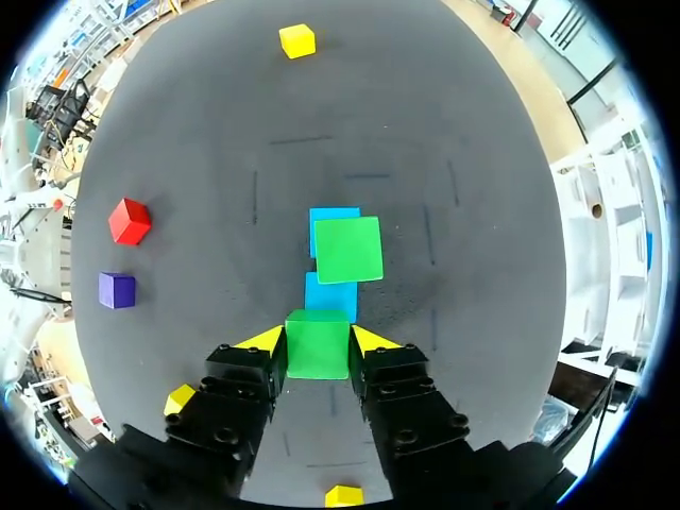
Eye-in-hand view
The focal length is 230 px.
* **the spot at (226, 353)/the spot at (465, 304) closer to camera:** the spot at (226, 353)
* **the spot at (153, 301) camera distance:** 15.8 cm
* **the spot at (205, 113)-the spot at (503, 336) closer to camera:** the spot at (503, 336)
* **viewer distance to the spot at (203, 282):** 15.8 cm
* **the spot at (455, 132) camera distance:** 16.5 cm
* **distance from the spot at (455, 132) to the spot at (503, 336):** 19.6 cm
